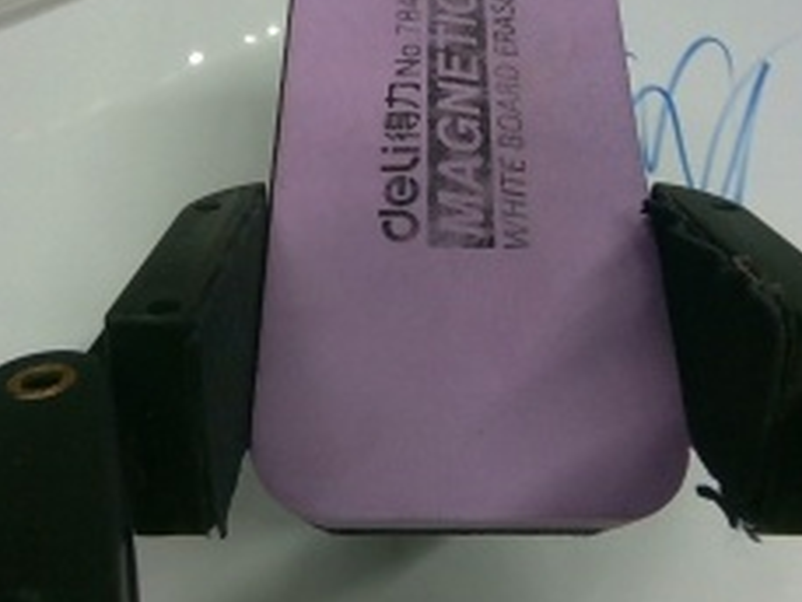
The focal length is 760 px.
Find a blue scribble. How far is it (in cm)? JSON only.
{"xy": [656, 99], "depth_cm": 19.6}
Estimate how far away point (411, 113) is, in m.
0.10
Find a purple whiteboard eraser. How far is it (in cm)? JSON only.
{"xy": [471, 411], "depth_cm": 8.5}
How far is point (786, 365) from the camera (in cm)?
7.0
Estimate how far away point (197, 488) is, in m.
0.07
